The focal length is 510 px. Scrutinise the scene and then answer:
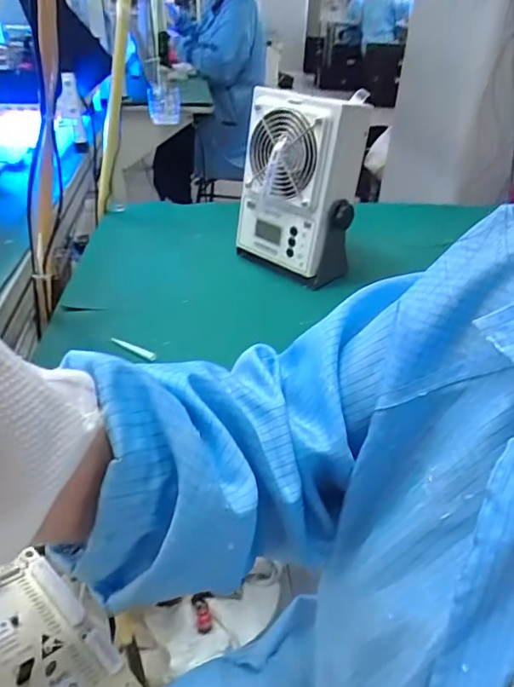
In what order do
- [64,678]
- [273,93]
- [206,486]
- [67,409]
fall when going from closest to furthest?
[67,409] < [206,486] < [64,678] < [273,93]

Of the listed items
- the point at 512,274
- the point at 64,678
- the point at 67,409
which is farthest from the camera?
the point at 512,274

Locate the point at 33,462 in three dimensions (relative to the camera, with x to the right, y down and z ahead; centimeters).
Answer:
(-6.6, 3.5, 15.1)

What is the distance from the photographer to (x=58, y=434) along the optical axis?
0.16 m

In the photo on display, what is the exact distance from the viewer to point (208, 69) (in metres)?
2.18

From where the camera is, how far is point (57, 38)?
91.9 centimetres

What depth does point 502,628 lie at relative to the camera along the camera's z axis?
213 millimetres

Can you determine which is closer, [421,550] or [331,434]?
[421,550]

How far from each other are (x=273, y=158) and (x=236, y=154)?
1.87m

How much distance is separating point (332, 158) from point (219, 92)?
183.3 centimetres

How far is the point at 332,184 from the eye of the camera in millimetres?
680

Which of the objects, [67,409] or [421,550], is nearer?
[67,409]

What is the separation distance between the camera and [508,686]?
206mm

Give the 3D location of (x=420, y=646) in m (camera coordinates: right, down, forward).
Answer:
(0.075, 0.139, 0.234)

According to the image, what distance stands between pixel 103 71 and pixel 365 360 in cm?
101.3

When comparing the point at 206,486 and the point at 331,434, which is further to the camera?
the point at 331,434

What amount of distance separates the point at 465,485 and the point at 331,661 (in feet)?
0.47

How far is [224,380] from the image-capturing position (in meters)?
0.32

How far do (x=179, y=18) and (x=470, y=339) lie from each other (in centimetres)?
263.1

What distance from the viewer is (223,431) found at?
0.23m

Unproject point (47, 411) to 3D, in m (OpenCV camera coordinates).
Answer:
(-0.064, 0.021, 0.157)

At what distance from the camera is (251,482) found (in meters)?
0.22

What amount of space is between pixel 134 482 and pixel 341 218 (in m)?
0.59
